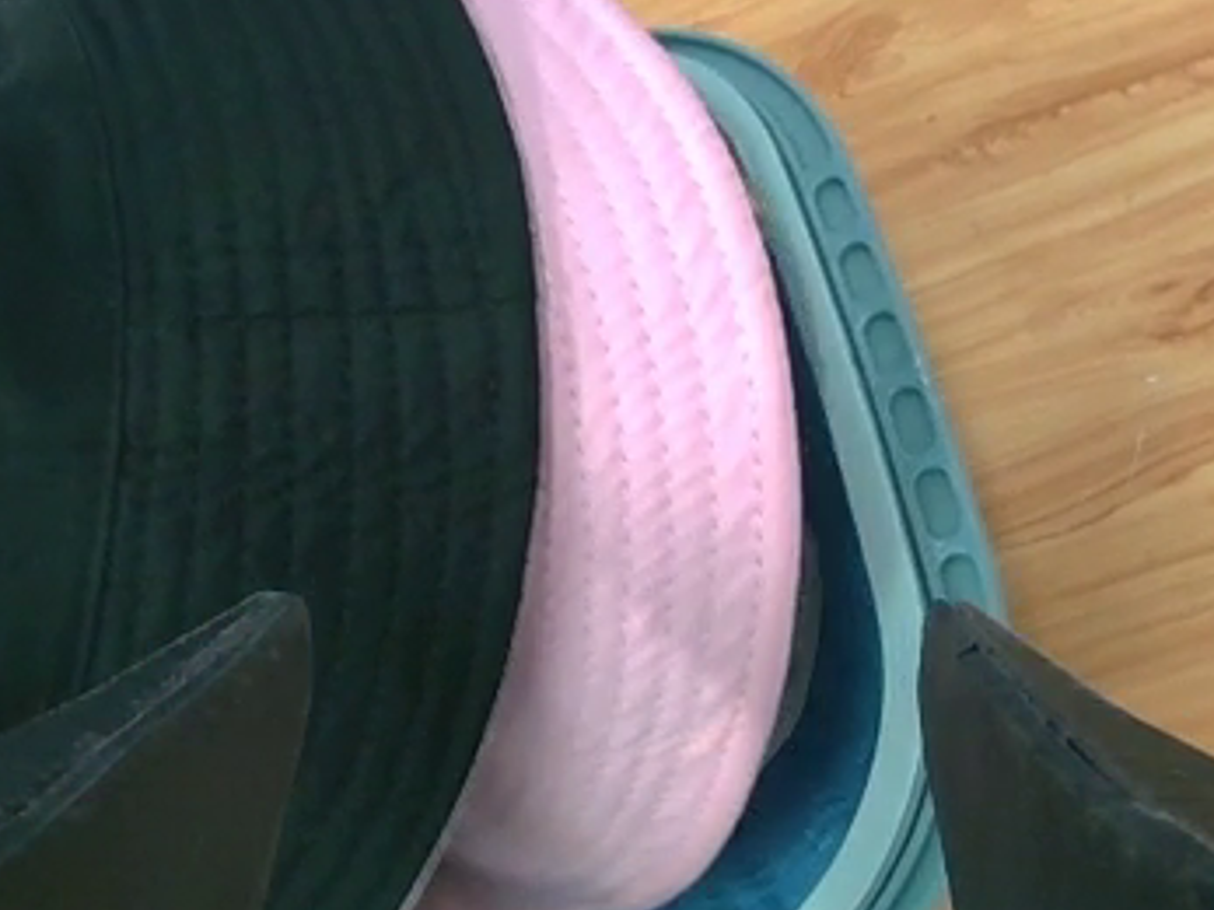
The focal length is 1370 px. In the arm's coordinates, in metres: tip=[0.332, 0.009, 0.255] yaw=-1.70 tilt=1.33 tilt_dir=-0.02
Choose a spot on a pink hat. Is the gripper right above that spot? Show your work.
Pink hat: at (634, 708)
Going straight down, the gripper lands at: (834, 771)
Error right in the picture ≈ -0.027 m
Error up in the picture ≈ 0.010 m
Picture right, in the arm's axes = (cos(yaw), sin(yaw)) = (cos(-1.70), sin(-1.70)) = (-0.129, -0.992)
Picture up, in the arm's axes = (-sin(yaw), cos(yaw)) = (0.992, -0.129)
Move = error right * picture right + error up * picture up = -0.027 * (-0.129, -0.992) + 0.010 * (0.992, -0.129) = (0.013, 0.025) m
New position = tip + move = (0.332, 0.009) + (0.013, 0.025) = (0.345, 0.034) m
Length of the move = sqrt(0.013^2 + 0.025^2) = 0.028 m
Lined up (within 0.02 m)? 0.028 >= 0.02, so no
